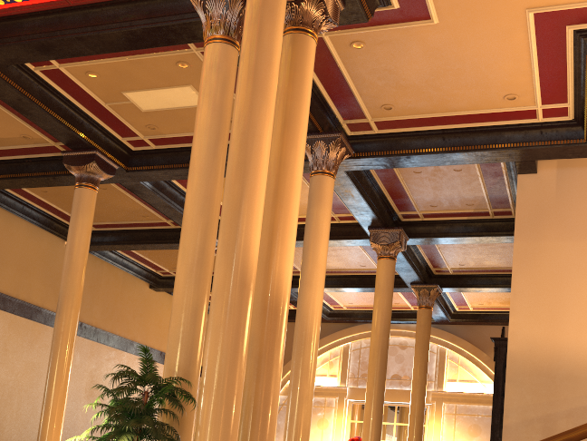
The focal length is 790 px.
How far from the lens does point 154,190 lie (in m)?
14.2

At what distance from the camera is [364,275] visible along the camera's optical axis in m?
19.3

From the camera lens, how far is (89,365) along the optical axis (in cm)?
1875

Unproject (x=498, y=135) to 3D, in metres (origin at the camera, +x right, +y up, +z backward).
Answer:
(2.86, 1.15, -11.35)

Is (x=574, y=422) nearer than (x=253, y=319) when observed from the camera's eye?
No

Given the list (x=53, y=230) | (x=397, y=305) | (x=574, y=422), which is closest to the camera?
(x=574, y=422)

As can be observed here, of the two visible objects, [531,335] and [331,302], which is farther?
[331,302]

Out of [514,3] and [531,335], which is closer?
[514,3]

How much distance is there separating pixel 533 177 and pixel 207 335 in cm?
724

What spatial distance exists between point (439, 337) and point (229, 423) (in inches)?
682

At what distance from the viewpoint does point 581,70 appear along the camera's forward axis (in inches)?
381

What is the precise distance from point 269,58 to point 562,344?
647 cm

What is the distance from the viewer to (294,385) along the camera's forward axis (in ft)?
33.9

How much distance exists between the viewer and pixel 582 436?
3.45 meters

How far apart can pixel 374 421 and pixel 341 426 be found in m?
9.25

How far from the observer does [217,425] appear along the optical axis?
6.00 metres

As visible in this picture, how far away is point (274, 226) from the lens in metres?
7.33

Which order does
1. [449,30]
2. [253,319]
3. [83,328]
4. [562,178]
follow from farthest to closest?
[83,328] → [562,178] → [449,30] → [253,319]

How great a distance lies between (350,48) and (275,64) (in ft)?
9.71

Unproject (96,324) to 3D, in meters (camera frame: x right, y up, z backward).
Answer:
(-4.78, -2.53, -19.14)

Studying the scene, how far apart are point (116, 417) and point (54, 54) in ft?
17.6

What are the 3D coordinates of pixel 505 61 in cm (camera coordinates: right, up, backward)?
(249, 184, -976)

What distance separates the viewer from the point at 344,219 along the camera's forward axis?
15.6m
